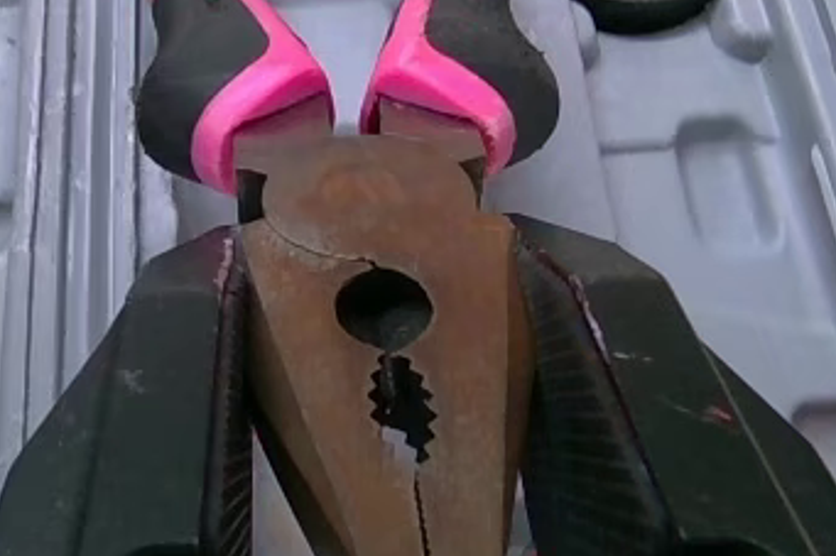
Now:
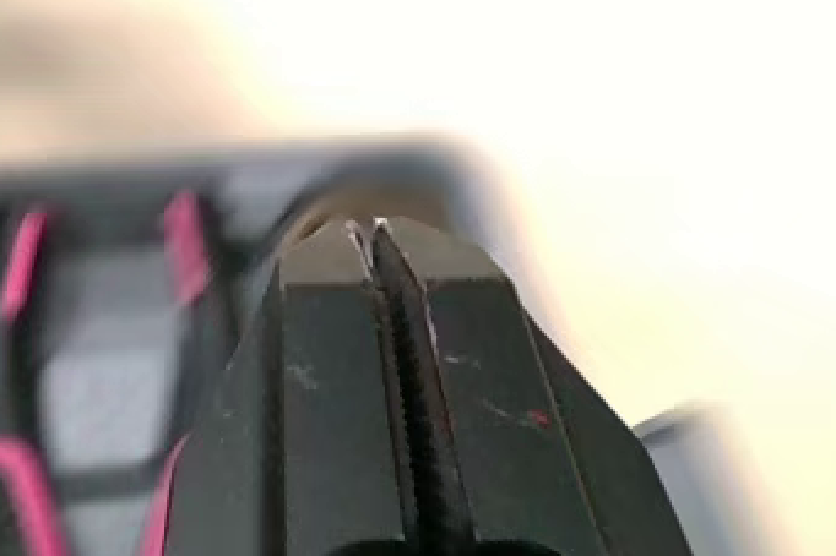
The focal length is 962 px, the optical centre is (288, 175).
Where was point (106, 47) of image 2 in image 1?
out of view
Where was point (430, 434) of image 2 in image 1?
on the gripper
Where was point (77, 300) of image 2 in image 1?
out of view
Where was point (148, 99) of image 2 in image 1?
out of view
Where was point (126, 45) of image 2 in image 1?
out of view
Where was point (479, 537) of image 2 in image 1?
on the gripper
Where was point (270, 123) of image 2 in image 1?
out of view
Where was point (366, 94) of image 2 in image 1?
out of view
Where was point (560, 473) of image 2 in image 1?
on the gripper
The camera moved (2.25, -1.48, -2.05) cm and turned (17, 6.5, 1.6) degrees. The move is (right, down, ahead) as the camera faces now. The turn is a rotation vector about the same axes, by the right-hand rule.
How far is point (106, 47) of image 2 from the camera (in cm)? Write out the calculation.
Match in image 1: out of view, so can't triangulate
Depth ≈ 26.5 cm
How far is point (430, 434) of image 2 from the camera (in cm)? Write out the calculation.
Match in image 1: it moves with the camera, so can't triangulate
Depth ≈ 6.3 cm
